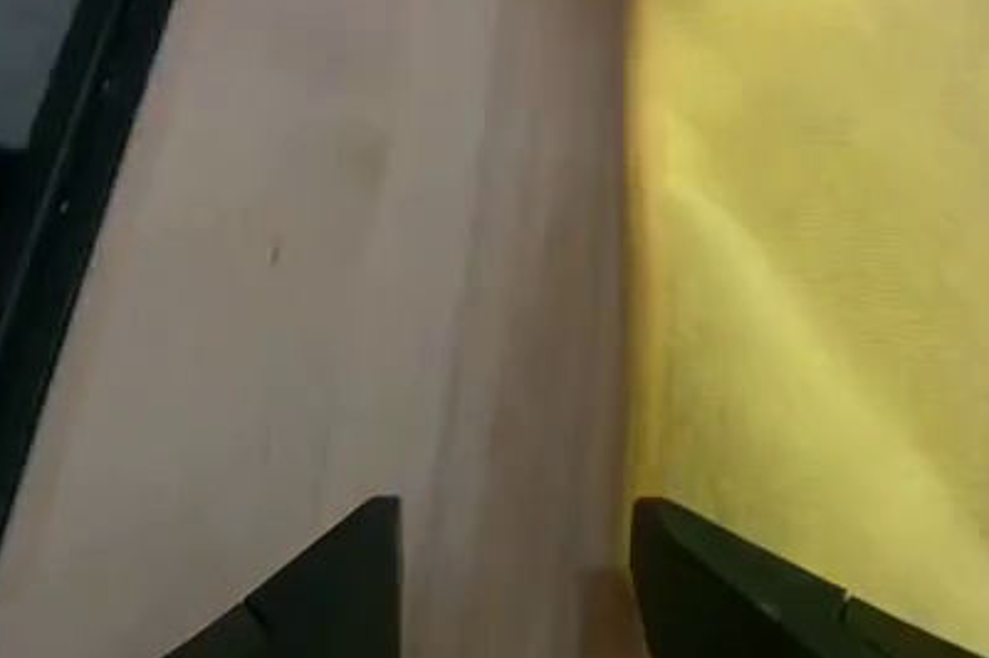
need the TCP aimed at the yellow towel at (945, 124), camera frame up or down?

Up

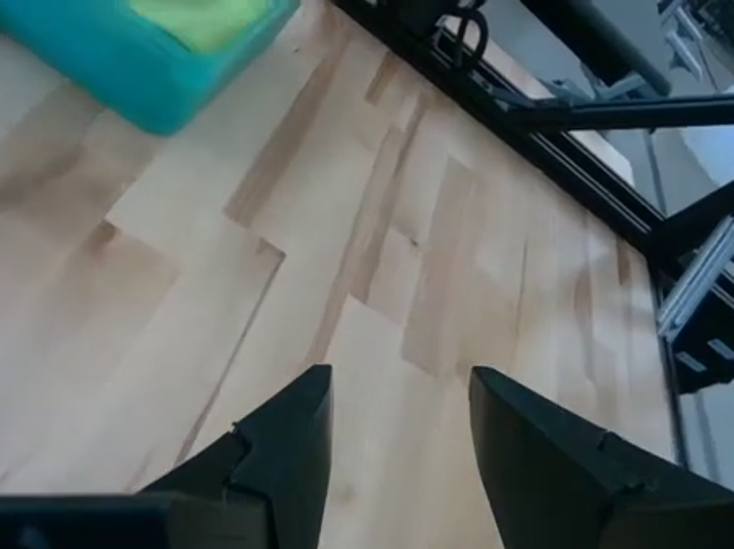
need the TCP aimed at the lime green towel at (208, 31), camera frame up or down?

Up

